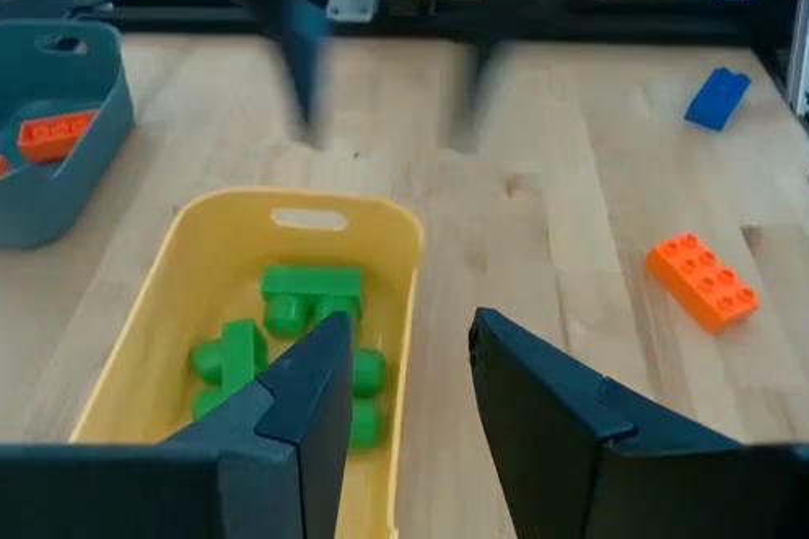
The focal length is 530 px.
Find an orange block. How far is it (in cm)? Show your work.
Position in the image: (702, 280)
Edges: (680, 302), (721, 262)
Size in pixels = sqrt((721 - 680)^2 + (302 - 262)^2) = 57 px
Physical size ≈ 3.8 cm
Depth = focal length * physical size / size in pixels = 530 * 3.8 / 57 = 35.3 cm
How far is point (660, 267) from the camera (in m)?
0.360
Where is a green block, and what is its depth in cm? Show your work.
Position in the image: (368, 360)
Edges: (370, 349), (370, 396)
Size in pixels = 396 - 349 = 47 px
Physical size ≈ 2.6 cm
Depth = focal length * physical size / size in pixels = 530 * 2.6 / 47 = 29.3 cm
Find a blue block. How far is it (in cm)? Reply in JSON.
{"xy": [715, 101], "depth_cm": 46.1}
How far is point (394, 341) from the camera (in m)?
0.329
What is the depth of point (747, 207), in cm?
40.7
